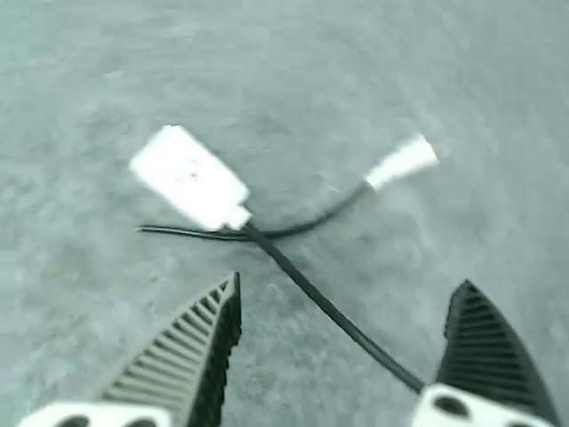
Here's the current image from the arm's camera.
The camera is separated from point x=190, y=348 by 9 centimeters.
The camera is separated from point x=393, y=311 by 20 centimeters.
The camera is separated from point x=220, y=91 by 23 centimeters.
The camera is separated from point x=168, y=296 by 19 centimeters.
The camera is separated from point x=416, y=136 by 24 centimeters.
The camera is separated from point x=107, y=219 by 20 centimeters.
